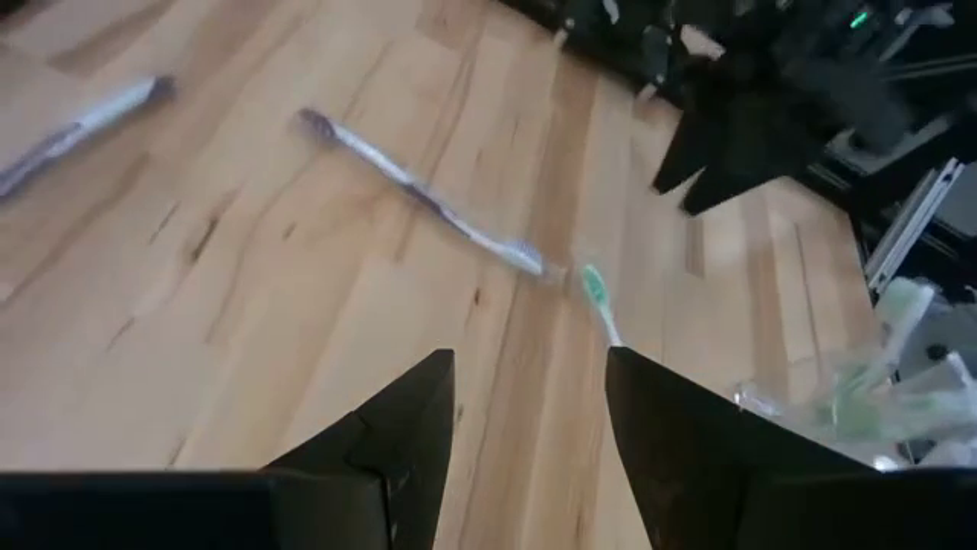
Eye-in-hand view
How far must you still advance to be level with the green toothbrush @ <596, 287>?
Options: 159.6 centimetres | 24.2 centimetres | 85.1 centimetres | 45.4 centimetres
24.2 centimetres
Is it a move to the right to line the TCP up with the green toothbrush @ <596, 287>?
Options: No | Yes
Yes
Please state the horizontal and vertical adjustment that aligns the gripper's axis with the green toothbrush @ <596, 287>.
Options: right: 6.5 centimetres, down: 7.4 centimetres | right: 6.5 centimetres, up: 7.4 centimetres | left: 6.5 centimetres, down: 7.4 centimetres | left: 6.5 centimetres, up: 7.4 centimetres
right: 6.5 centimetres, down: 7.4 centimetres
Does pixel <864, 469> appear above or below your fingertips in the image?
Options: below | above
below
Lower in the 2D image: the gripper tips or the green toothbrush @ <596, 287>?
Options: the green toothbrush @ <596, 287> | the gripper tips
the gripper tips
